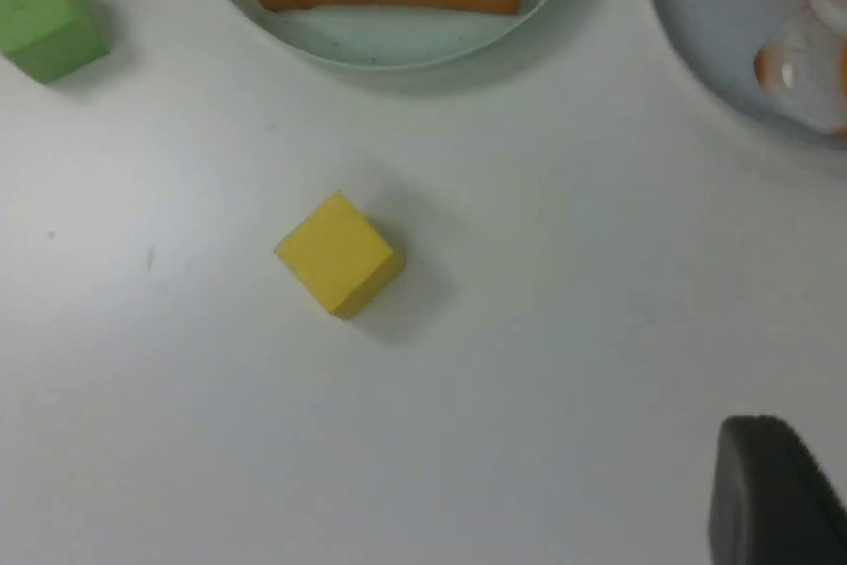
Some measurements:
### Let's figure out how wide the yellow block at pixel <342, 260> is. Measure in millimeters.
42 millimeters

